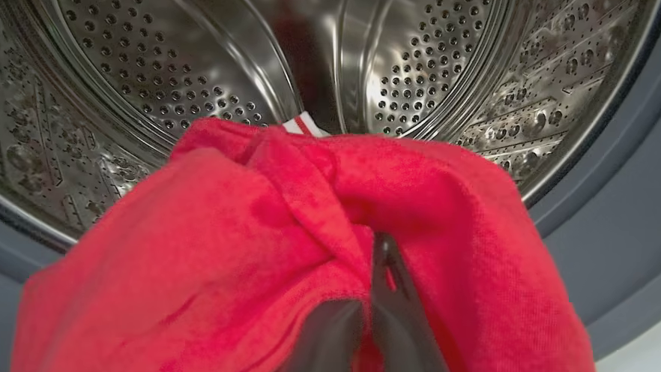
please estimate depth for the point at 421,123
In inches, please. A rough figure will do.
18 inches

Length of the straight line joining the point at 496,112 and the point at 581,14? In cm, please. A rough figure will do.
13 centimetres

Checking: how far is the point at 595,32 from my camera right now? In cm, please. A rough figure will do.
29 centimetres

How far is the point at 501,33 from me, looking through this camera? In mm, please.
390 millimetres

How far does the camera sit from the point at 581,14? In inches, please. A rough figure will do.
12 inches

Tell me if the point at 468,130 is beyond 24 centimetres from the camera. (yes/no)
Yes

